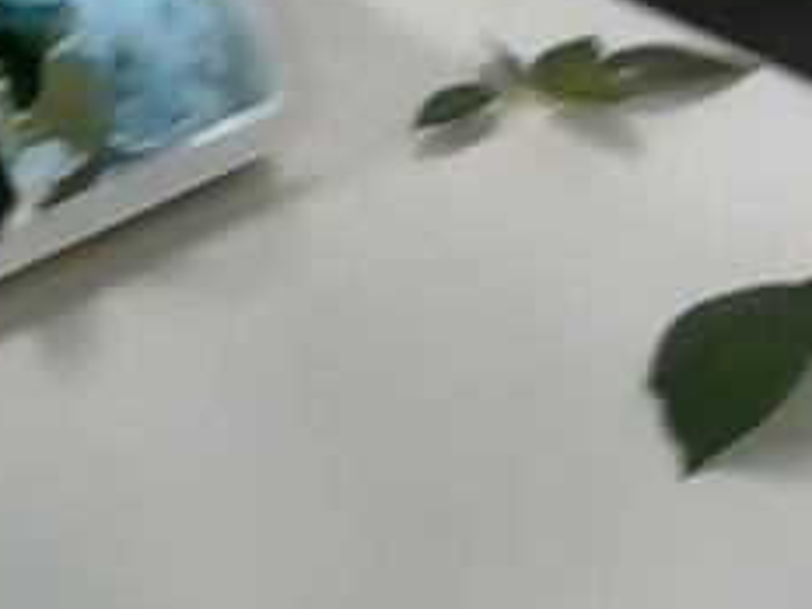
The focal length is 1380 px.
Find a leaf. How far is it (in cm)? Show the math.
Position in the image: (652, 68)
Edges: (618, 74), (754, 63)
Size in the image = sqrt((754 - 618)^2 + (74 - 63)^2) = 136 px
Actual size ≈ 6.3 cm
Depth = focal length * actual size / size in the image = 1380 * 6.3 / 136 = 63.9 cm
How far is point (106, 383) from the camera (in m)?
0.539
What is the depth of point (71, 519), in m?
0.478
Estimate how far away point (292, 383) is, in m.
0.518
